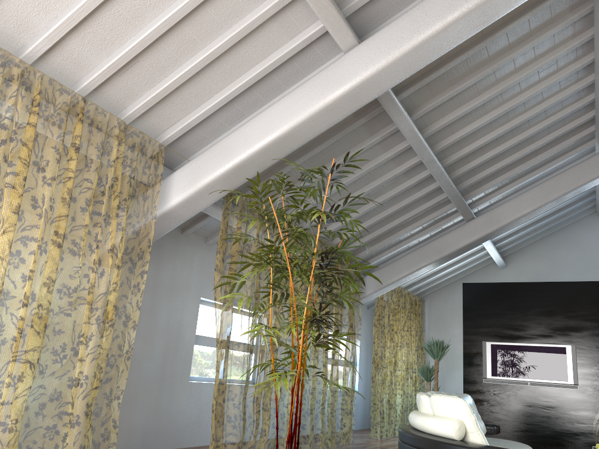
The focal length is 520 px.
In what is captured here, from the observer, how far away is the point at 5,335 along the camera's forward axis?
8.23 m

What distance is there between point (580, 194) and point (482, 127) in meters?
3.83

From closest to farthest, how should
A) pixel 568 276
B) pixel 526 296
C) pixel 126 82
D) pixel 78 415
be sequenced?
1. pixel 126 82
2. pixel 78 415
3. pixel 526 296
4. pixel 568 276

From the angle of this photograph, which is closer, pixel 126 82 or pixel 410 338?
pixel 126 82

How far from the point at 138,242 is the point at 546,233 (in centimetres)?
756

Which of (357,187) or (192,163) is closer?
(192,163)

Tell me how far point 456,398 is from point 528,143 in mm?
4397

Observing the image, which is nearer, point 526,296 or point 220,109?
point 220,109

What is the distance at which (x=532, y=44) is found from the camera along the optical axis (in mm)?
4888

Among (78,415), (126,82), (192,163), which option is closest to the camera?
(126,82)

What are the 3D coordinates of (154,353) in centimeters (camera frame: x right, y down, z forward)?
(-147, 131, 526)

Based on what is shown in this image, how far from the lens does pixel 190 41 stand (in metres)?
3.70

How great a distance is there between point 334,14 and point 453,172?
143 inches

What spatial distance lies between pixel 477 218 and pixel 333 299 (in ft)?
14.1

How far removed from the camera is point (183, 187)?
14.1 ft

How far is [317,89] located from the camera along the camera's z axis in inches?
154

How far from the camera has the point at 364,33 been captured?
418 cm

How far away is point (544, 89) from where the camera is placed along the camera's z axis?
560cm

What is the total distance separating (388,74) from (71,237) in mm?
6975

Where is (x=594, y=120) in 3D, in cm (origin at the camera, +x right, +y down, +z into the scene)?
(381, -135, 672)

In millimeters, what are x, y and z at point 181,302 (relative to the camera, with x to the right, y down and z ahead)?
(-1290, 850, 5648)

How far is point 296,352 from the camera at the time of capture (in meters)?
3.72

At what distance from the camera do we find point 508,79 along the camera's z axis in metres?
5.32
